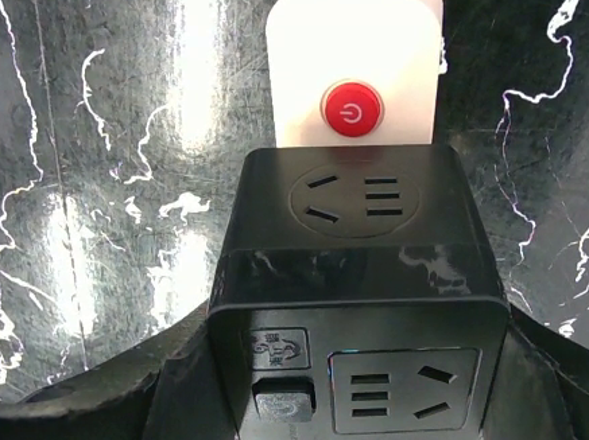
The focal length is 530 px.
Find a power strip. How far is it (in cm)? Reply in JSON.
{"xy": [352, 50], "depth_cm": 13.6}
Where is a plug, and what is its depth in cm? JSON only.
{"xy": [357, 319], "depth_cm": 10.0}
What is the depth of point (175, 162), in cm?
20.1
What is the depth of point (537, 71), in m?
0.163
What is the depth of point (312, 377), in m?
0.109
